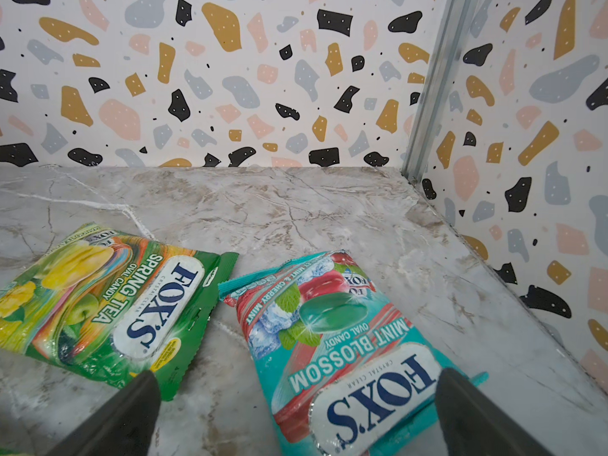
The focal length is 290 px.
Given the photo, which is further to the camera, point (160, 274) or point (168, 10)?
point (168, 10)

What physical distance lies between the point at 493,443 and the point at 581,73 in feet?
1.210

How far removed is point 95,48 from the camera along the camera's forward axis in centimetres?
38.1

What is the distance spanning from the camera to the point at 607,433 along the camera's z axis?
0.197 meters

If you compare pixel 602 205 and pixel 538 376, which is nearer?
pixel 538 376

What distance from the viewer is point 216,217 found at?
350 mm

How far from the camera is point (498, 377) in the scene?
0.220 m

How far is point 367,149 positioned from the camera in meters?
0.524

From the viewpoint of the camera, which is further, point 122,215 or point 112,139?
point 112,139

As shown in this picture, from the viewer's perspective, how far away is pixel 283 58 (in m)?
0.423

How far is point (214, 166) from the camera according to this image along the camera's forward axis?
0.497 meters

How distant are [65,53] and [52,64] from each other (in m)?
0.025

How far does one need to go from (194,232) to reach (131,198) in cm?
11.7

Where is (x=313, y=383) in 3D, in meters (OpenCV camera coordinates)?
(0.005, 0.087, 0.172)

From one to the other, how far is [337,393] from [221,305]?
12.5 cm

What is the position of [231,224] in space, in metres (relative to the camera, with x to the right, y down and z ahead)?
(-0.089, -0.004, 0.342)

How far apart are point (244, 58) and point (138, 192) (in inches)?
9.31

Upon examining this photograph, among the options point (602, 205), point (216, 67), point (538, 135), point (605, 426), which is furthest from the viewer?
point (216, 67)

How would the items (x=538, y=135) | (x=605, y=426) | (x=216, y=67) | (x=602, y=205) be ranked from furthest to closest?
(x=216, y=67), (x=538, y=135), (x=602, y=205), (x=605, y=426)

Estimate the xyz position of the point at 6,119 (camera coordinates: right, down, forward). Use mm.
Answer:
(-443, -151, 410)

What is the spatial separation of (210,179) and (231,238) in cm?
14.5

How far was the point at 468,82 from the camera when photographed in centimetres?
42.2

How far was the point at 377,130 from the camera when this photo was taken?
0.507 metres
